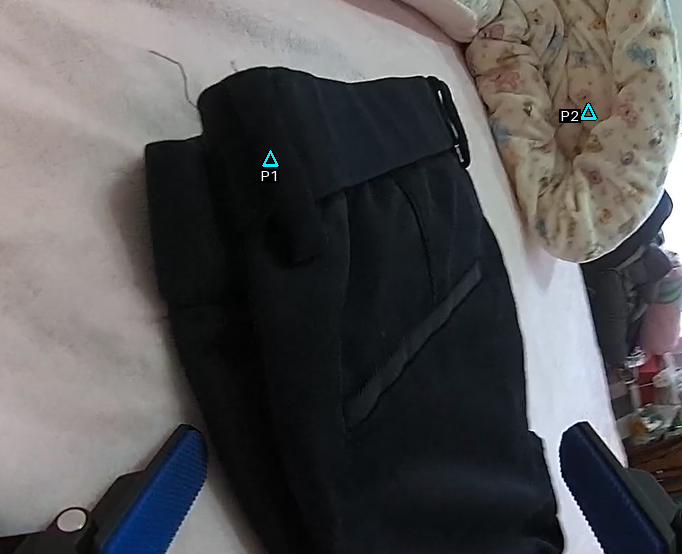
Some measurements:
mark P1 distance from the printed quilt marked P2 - 616 mm
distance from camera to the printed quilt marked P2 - 533 mm
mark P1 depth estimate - 105 mm
